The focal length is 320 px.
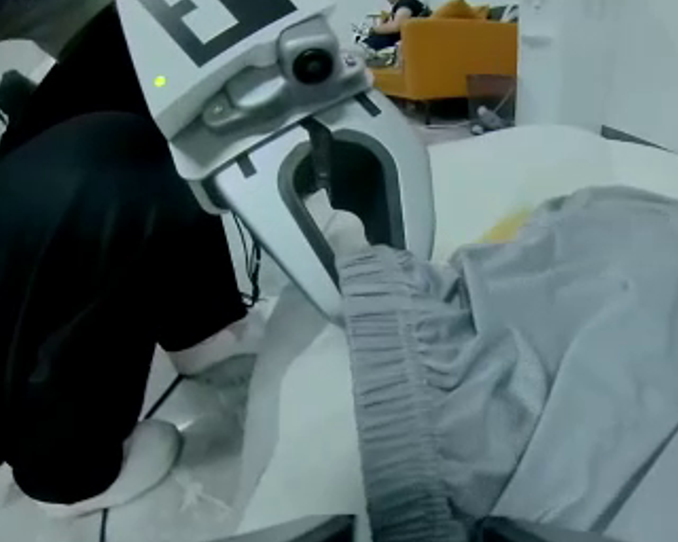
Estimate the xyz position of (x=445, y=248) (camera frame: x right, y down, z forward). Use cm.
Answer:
(8.9, -2.1, 26.8)

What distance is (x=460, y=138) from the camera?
1411 mm

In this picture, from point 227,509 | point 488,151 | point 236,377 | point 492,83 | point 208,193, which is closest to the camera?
point 208,193

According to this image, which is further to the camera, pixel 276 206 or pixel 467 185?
pixel 467 185

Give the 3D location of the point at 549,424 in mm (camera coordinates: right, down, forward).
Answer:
(81, 56, 96)

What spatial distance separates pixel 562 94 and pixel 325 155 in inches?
54.99

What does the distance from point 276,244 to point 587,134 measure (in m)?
0.535

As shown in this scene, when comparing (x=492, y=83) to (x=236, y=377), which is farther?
(x=492, y=83)

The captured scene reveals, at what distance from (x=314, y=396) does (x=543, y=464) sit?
0.143m

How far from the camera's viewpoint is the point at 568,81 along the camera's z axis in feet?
3.384

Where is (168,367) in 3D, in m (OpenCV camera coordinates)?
(-0.301, 0.150, 0.531)

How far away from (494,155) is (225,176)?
346 mm

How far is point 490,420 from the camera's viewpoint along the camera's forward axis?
0.338 feet

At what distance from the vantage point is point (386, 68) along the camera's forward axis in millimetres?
1757

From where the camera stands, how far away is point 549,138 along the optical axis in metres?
0.396

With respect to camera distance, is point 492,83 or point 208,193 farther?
point 492,83

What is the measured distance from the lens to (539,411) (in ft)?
0.332

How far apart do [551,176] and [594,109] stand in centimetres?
122.1

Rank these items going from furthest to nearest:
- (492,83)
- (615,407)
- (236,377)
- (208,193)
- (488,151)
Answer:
(492,83), (236,377), (488,151), (208,193), (615,407)

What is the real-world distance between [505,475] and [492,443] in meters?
0.014

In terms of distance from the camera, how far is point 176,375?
1.690ft

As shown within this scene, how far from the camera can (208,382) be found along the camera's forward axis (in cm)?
48.8

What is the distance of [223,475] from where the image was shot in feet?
1.170
